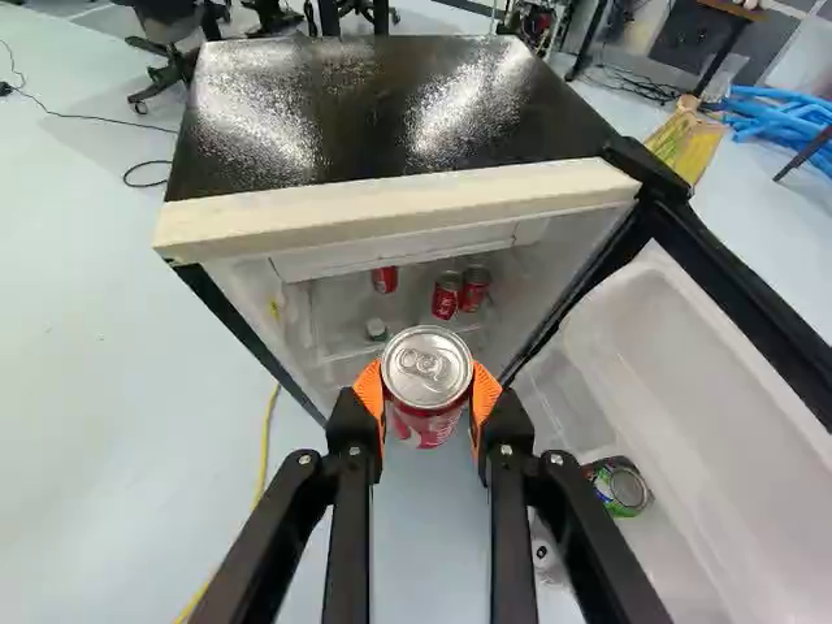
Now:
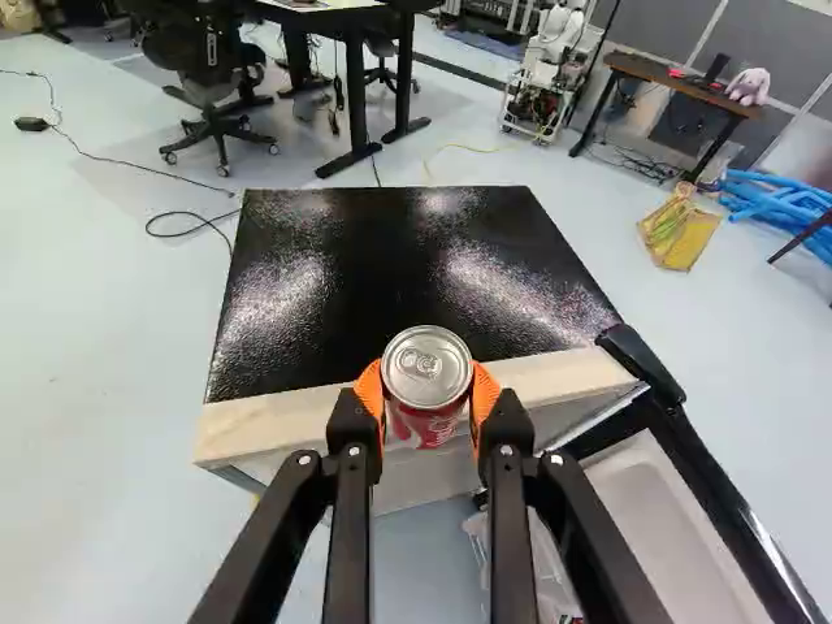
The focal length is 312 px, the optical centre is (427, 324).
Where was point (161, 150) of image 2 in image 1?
[130, 99]
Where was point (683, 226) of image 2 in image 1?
[686, 141]
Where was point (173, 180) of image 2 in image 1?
[146, 130]
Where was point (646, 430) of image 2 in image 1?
[652, 240]
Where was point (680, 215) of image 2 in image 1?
[683, 130]
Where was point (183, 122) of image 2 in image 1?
[150, 70]
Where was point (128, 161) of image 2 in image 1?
[97, 116]
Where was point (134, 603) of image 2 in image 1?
[152, 525]
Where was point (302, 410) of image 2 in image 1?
[272, 206]
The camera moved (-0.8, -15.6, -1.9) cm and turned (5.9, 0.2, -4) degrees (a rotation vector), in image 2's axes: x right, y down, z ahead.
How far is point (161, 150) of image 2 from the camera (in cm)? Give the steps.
Same point in image 1: (130, 99)
Lens distortion: too large to triangulate
Estimated depth ≈ 171.2 cm
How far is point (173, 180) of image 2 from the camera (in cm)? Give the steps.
Same point in image 1: (146, 130)
Lens distortion: too large to triangulate
Estimated depth ≈ 170.5 cm
